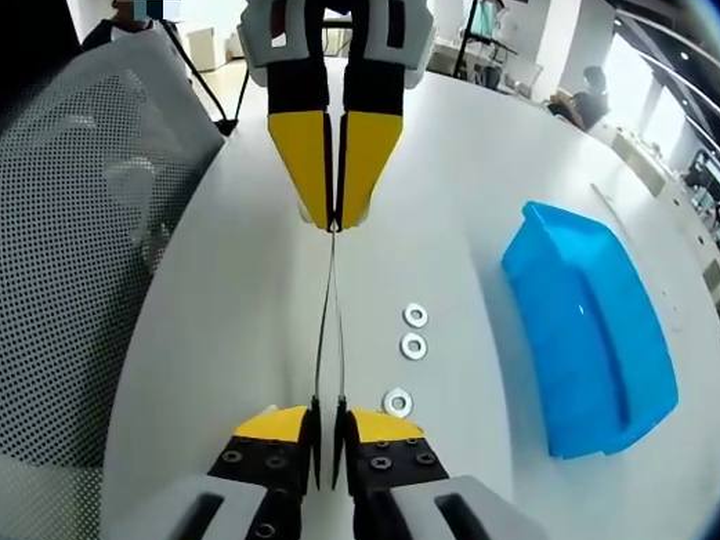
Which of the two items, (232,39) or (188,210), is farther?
(232,39)

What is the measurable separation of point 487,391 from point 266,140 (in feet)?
0.97

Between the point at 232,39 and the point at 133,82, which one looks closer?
the point at 133,82

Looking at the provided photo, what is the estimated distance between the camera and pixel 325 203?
107 millimetres

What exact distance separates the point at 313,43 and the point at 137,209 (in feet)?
0.59

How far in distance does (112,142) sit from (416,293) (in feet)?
0.80

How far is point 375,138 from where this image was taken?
0.317ft

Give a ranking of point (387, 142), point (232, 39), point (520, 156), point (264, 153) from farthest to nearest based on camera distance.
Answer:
point (232, 39)
point (520, 156)
point (264, 153)
point (387, 142)

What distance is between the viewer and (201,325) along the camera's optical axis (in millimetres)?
142

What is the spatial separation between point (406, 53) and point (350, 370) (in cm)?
14.5

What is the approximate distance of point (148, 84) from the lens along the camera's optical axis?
0.17 meters

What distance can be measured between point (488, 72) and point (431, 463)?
2794mm

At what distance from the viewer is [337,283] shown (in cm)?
17.5

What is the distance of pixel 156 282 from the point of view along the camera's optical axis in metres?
0.15

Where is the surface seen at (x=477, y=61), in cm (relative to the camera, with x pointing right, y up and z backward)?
(95.2, 160.6, -170.6)

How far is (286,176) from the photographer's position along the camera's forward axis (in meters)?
0.24

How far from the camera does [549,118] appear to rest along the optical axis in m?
0.65

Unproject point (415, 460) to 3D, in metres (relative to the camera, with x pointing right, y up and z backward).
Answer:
(0.017, -0.053, -0.068)

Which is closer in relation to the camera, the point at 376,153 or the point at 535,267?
the point at 376,153

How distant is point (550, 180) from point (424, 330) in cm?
33.5

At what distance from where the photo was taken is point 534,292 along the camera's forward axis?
6.63 inches

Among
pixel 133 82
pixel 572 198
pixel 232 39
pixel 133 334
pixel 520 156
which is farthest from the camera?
pixel 232 39

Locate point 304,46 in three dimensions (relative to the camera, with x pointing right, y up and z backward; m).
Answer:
(-0.018, 0.083, -0.083)
